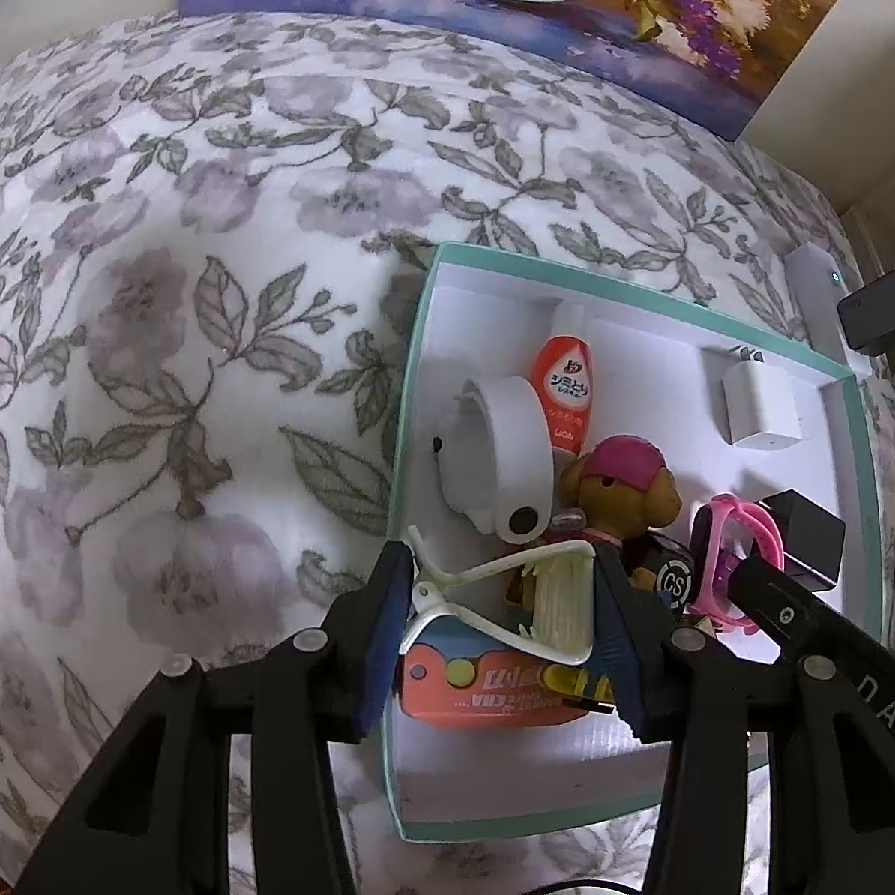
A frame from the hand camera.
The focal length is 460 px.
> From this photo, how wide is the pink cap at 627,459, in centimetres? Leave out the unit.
3
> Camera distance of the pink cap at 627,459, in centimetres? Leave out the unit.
16
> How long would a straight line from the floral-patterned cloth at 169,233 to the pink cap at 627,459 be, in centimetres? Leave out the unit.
24
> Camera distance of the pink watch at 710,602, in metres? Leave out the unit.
0.17
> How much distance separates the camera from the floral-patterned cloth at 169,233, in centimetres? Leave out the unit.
17
